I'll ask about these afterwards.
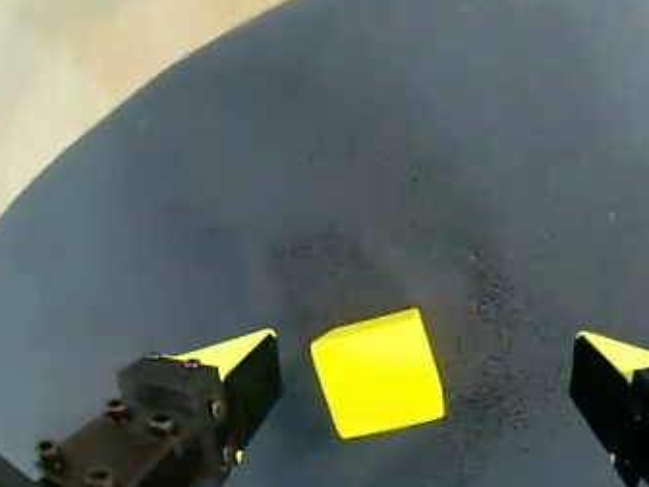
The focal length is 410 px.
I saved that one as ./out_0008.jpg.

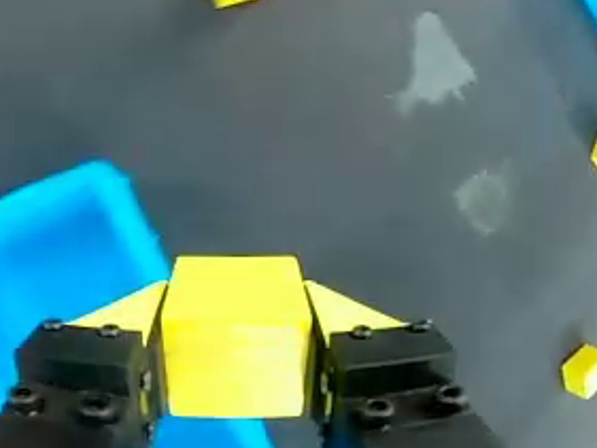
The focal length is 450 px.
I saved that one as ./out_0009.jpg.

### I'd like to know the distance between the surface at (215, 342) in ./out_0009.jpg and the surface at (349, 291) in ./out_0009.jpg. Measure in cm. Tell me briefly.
18.5 cm

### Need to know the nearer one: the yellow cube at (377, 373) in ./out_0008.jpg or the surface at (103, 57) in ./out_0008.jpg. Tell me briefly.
Looks like the yellow cube at (377, 373) in ./out_0008.jpg.

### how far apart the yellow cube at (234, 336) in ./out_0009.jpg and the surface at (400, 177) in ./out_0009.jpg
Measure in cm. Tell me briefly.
20.3 cm

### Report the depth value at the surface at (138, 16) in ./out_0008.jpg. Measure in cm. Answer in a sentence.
The surface at (138, 16) in ./out_0008.jpg sits about 108.6 cm away.

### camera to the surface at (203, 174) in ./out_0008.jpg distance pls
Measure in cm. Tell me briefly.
Maybe 15.4 cm.

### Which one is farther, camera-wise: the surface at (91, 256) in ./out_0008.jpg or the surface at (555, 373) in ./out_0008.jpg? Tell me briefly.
Farther: the surface at (91, 256) in ./out_0008.jpg

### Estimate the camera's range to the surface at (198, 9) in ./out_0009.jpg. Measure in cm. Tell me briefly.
24.6 cm or so.

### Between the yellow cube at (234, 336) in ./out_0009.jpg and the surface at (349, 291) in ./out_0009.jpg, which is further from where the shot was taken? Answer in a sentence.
The surface at (349, 291) in ./out_0009.jpg is deeper.

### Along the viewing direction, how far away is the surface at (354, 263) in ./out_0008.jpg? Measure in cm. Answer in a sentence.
It's about 13.6 cm away.

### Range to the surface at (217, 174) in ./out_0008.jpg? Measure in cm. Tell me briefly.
15.2 cm.

